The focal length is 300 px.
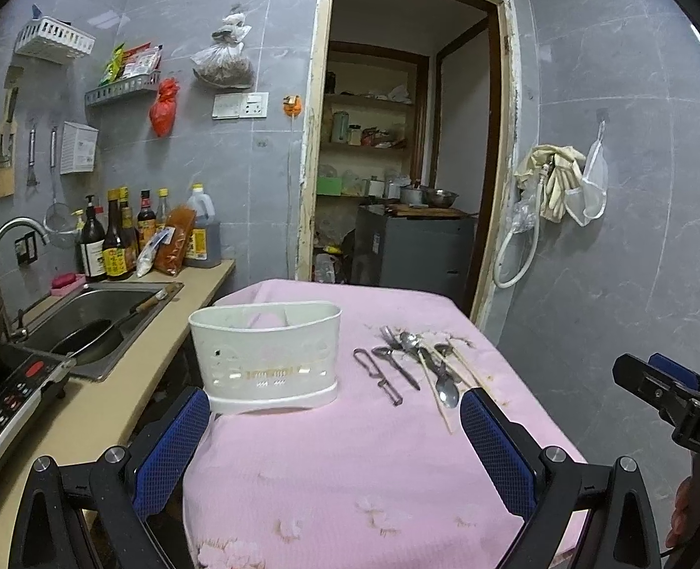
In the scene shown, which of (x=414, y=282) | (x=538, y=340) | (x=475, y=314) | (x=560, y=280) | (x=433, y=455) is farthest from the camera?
(x=414, y=282)

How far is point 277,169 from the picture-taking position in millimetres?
871

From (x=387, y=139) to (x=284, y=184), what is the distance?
1.517 metres

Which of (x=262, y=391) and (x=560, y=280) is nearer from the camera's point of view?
(x=262, y=391)

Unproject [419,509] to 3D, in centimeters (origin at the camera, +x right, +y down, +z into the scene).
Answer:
(7.1, 21.6, 23.1)

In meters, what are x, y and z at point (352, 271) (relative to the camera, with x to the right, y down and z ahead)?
(0.016, -0.084, 1.926)

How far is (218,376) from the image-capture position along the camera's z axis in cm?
33.3

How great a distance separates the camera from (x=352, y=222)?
2.247 metres

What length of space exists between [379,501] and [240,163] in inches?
36.03

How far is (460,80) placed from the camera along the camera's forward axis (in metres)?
1.487

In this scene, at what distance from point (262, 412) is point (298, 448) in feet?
0.254

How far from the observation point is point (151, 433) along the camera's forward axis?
6.7 cm

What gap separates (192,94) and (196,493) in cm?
102.3

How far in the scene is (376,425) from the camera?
14.09 inches

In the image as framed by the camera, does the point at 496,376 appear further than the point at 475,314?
No

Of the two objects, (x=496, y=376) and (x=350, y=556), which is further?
(x=496, y=376)

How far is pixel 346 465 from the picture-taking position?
29.1cm

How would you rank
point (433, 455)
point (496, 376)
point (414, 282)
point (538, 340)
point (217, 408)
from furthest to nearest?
1. point (414, 282)
2. point (538, 340)
3. point (496, 376)
4. point (217, 408)
5. point (433, 455)

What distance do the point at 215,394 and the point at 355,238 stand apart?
1561 millimetres

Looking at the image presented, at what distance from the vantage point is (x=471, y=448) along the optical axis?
0.317 metres

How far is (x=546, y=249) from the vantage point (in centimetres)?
92.4

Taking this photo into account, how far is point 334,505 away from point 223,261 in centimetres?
83.5

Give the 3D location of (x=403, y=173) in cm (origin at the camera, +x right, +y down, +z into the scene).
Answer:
(41.8, -86.4, 223.5)
